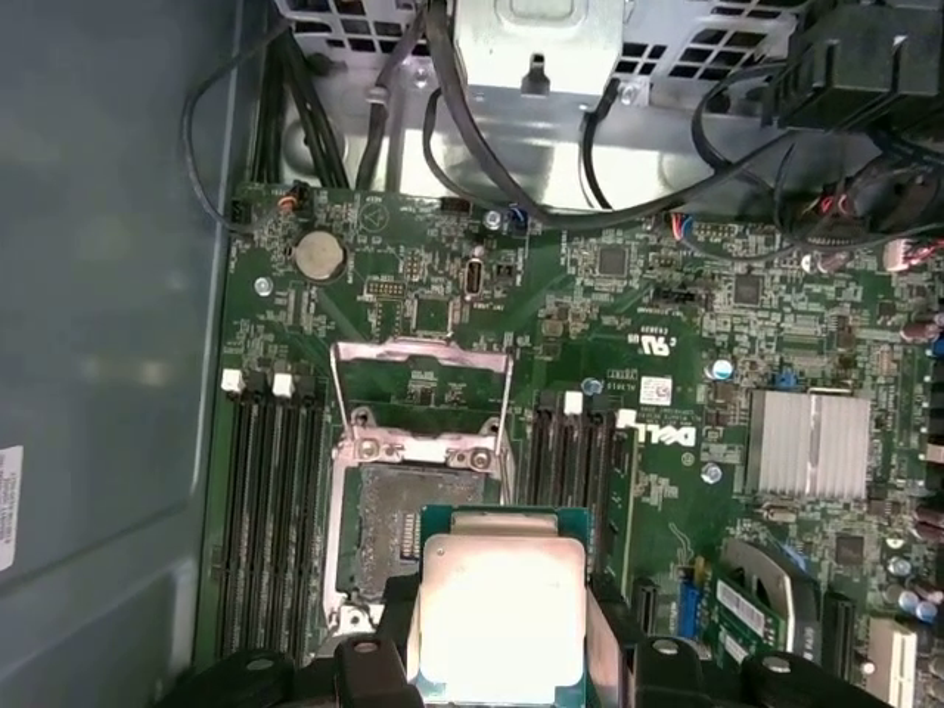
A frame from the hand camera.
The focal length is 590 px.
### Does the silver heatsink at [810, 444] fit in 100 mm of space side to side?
Yes.

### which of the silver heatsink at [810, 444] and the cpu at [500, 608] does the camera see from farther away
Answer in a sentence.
Depth comparison of the silver heatsink at [810, 444] and the cpu at [500, 608]: the farther is the silver heatsink.

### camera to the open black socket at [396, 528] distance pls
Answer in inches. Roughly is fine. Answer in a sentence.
From where the picture was taken, the open black socket at [396, 528] is about 10 in away.

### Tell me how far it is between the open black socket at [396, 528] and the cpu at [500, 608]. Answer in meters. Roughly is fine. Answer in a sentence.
From the open black socket at [396, 528] to the cpu at [500, 608] it is 0.10 m.

